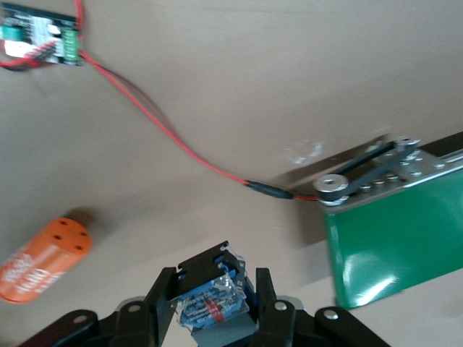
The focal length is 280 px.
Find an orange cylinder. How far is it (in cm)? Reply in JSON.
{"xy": [63, 242], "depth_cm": 25.8}
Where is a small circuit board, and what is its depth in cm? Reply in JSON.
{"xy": [27, 28], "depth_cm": 20.3}
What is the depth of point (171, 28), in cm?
23.0
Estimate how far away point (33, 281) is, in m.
0.262
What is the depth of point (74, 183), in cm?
27.1
